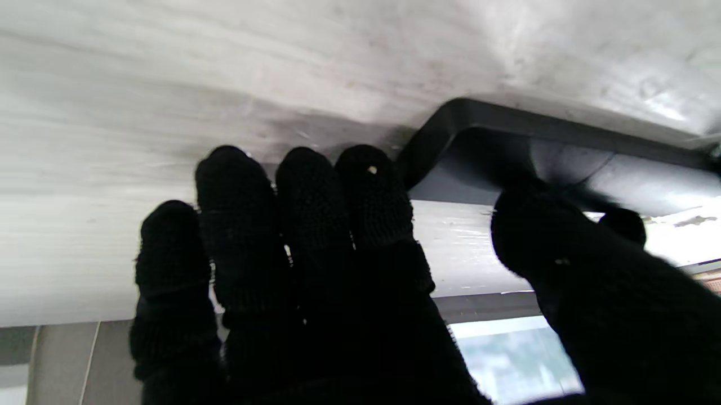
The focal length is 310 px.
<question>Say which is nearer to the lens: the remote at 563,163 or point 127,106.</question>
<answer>Point 127,106</answer>
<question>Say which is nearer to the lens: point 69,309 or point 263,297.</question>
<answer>Point 263,297</answer>
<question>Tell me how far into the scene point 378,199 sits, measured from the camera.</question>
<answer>7.1 cm</answer>
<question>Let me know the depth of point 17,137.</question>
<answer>6.9 cm</answer>
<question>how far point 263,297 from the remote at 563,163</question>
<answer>9.0 cm</answer>
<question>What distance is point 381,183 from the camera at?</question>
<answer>7.2 cm</answer>
